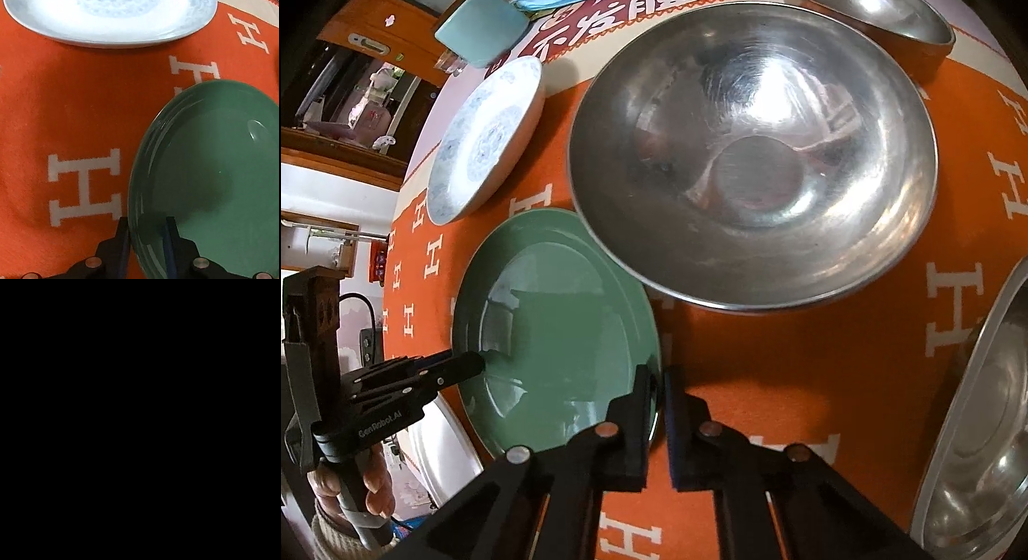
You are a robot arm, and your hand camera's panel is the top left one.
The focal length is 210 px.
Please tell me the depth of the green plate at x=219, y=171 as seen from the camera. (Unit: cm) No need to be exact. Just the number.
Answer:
14
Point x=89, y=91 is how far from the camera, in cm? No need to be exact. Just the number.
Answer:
13
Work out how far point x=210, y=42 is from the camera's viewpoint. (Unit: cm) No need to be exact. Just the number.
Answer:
17
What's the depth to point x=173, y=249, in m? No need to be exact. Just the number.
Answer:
0.08
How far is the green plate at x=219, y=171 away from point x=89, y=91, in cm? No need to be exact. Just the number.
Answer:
11
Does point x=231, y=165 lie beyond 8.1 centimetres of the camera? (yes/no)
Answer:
yes
